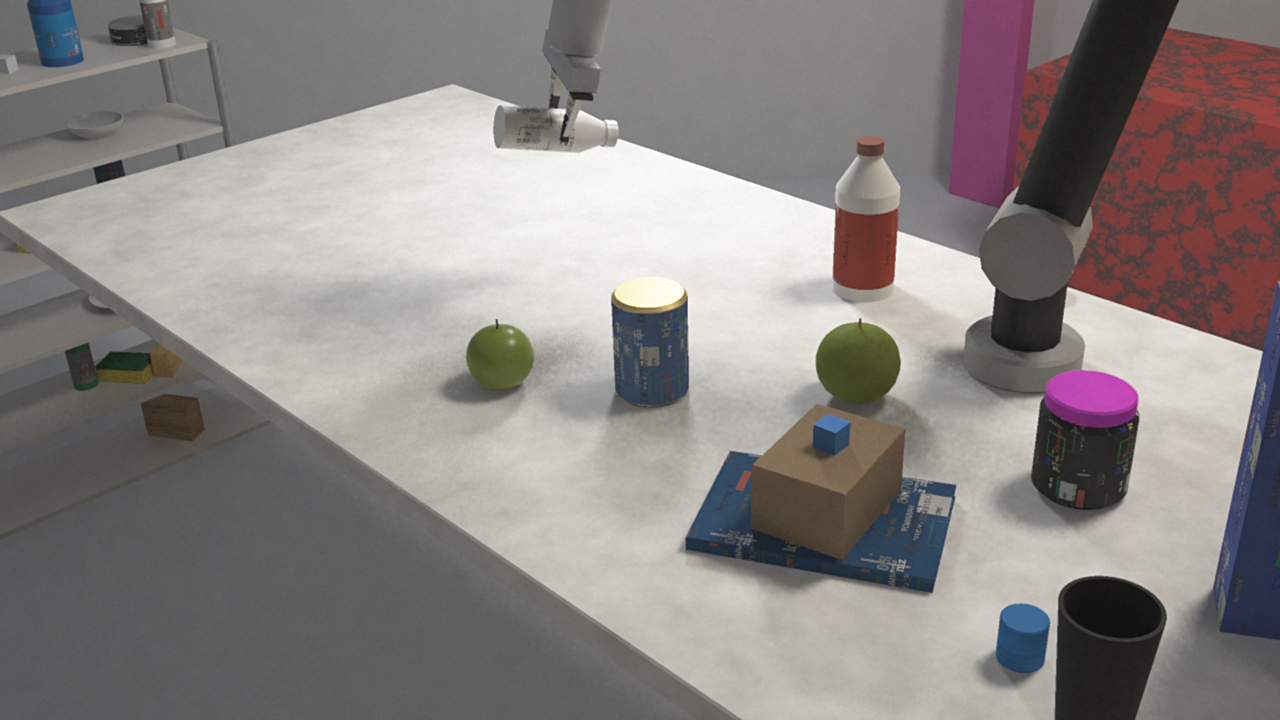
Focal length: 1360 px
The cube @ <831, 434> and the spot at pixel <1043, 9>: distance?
~2.929 metres
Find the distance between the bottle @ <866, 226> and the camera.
~1.483 metres
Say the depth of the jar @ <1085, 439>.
~1.125 metres
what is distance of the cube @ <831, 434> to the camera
~1.103 metres
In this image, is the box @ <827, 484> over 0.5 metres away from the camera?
yes
